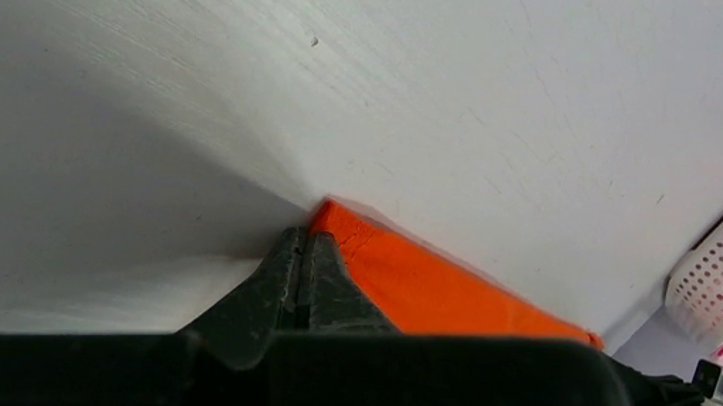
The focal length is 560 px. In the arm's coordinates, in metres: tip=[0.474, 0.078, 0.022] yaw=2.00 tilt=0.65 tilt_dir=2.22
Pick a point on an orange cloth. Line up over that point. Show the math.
Orange cloth: pixel (426, 295)
Spot straight below the gripper: (299, 233)
Error right in the picture ≈ 0.050 m
Error up in the picture ≈ -0.062 m
Picture right, in the arm's axes = (cos(yaw), sin(yaw)) = (cos(2.00), sin(2.00)) = (-0.416, 0.909)
Picture up, in the arm's axes = (-sin(yaw), cos(yaw)) = (-0.909, -0.416)
Move = error right * picture right + error up * picture up = 0.050 * (-0.416, 0.909) + (-0.062) * (-0.909, -0.416) = (0.036, 0.071) m
Target = tip + move = (0.474, 0.078) + (0.036, 0.071) = (0.510, 0.149) m
Length of the move = sqrt(0.036^2 + 0.071^2) = 0.080 m
Already lined up (within 0.02 m)? 0.080 >= 0.02, so no
